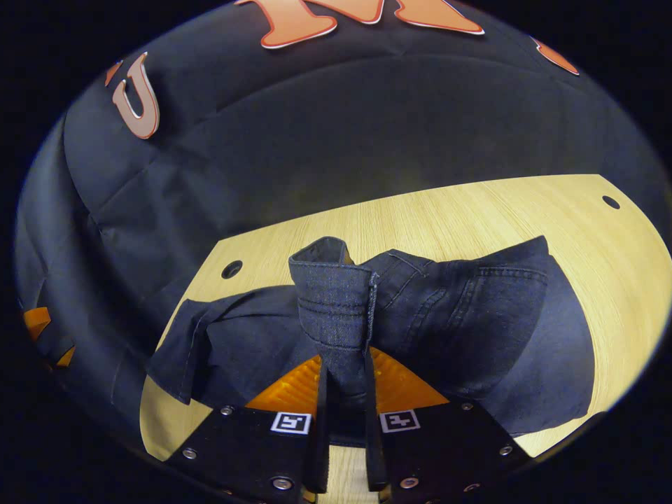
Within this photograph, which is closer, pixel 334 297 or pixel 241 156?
pixel 334 297

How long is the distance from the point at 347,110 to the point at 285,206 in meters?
0.27

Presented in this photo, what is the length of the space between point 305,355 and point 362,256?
205 mm

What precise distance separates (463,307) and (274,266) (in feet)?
1.12

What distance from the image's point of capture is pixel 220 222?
1.697 feet

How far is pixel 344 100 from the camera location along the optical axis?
11.07 inches

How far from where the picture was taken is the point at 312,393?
85 mm

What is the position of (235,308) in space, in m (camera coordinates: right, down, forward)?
(-0.132, 0.083, 0.263)

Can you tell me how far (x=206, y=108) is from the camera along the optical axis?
27.1 cm

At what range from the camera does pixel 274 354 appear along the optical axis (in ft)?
0.64

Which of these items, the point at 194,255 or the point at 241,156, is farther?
the point at 194,255

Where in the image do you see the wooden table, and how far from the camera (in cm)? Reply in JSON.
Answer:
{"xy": [451, 210], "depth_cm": 36.4}

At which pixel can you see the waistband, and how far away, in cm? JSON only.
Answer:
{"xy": [332, 294], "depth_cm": 10.8}

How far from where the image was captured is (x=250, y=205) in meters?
0.47

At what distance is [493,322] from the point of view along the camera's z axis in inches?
5.26

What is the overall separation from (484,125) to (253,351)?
0.53 metres

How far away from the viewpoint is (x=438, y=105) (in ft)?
0.87

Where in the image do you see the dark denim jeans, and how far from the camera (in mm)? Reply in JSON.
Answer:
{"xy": [493, 308], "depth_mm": 140}

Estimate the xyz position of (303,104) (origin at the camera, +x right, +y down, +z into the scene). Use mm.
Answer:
(-55, -275, 290)
